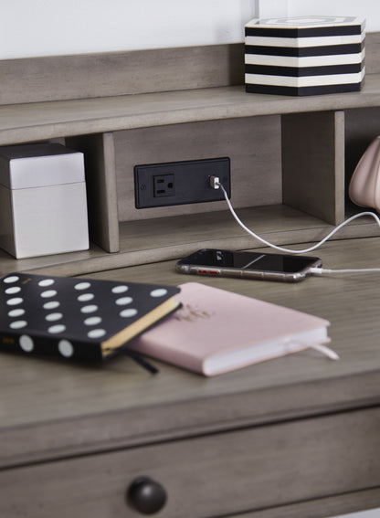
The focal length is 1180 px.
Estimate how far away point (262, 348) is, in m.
1.063
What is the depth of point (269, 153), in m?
1.491
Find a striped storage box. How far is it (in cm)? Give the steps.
Location: (304, 55)
Edges: (245, 58), (364, 52)
Span in the image = √((364 − 245)² + (58 − 52)²) = 119 px
Physical span ≈ 13.7 cm
Distance from the camera = focal length × physical span / span in the image = 1180 × 13.7 / 119 = 135.8 cm
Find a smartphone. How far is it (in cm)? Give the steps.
Location: (248, 265)
Edges: (177, 263), (320, 267)
Span in the image = √((320 − 177)² + (267 − 263)²) = 143 px
Physical span ≈ 15.3 cm
Distance from the camera = focal length × physical span / span in the image = 1180 × 15.3 / 143 = 126.3 cm
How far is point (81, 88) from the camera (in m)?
1.407
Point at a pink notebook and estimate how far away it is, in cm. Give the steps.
Location: (228, 332)
Edges: (130, 344), (327, 326)
Span in the image = √((327 − 130)² + (344 − 326)²) = 198 px
Physical span ≈ 18.2 cm
Distance from the camera = focal length × physical span / span in the image = 1180 × 18.2 / 198 = 108.5 cm
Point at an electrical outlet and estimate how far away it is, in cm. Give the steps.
Location: (180, 182)
Edges: (134, 188), (229, 175)
Span in the image = √((229 − 134)² + (188 − 175)²) = 96 px
Physical span ≈ 11.7 cm
Distance from the camera = focal length × physical span / span in the image = 1180 × 11.7 / 96 = 143.8 cm
